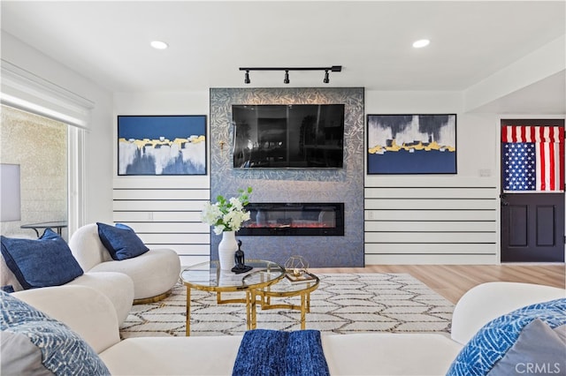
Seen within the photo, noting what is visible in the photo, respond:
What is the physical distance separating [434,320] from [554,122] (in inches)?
158

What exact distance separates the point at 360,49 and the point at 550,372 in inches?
120

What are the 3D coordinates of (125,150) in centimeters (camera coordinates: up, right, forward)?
(54, -228, 456)

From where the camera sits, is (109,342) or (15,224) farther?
(15,224)

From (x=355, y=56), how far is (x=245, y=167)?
200 centimetres

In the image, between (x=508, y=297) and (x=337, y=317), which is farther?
(x=337, y=317)

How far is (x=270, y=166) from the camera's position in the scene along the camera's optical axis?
4.39m

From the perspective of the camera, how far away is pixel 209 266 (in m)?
2.71

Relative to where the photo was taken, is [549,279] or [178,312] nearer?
[178,312]

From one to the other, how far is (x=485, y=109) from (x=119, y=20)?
4441 millimetres

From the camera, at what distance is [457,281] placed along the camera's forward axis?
377 centimetres

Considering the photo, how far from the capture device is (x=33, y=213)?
3.24 metres

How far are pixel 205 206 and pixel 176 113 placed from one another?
8.18 feet

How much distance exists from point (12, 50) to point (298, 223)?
11.6 ft

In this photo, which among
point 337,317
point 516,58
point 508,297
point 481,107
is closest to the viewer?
point 508,297

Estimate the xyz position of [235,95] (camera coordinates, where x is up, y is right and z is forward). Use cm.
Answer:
(129, -66, 440)

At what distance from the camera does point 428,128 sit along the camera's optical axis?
4551 millimetres

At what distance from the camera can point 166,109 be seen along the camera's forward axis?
457cm

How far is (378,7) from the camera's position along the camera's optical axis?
7.76ft

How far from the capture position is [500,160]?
4.61 m

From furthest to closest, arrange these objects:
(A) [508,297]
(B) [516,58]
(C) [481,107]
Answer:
(C) [481,107]
(B) [516,58]
(A) [508,297]

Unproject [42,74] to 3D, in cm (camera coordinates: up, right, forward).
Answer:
(115, -243, 319)

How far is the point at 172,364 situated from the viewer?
117 cm
